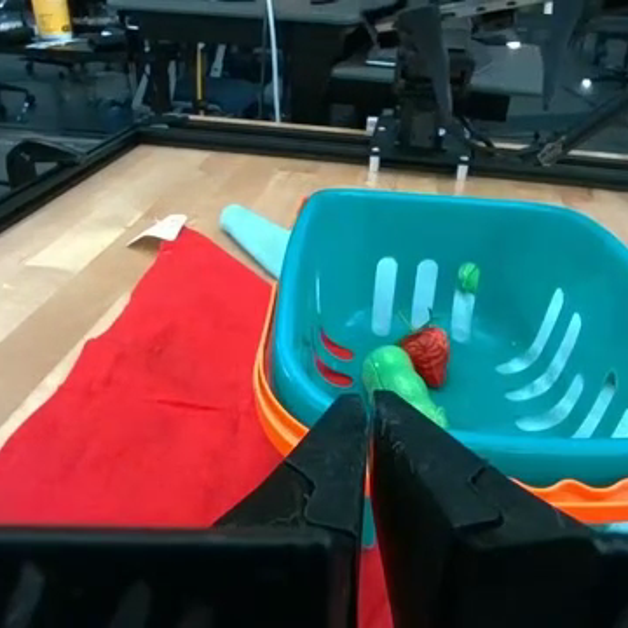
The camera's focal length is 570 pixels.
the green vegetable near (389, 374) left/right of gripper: right
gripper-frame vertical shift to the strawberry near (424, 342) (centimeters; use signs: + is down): 6.9
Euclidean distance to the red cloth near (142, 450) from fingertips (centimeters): 19.4
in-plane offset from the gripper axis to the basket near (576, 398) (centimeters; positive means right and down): (12.3, 8.0)
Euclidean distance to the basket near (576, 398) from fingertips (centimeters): 21.8
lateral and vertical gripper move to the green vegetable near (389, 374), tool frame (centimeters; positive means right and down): (2.7, 6.9)
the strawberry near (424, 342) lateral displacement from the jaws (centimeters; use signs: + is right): 5.2
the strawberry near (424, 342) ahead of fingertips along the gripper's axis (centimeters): 20.8
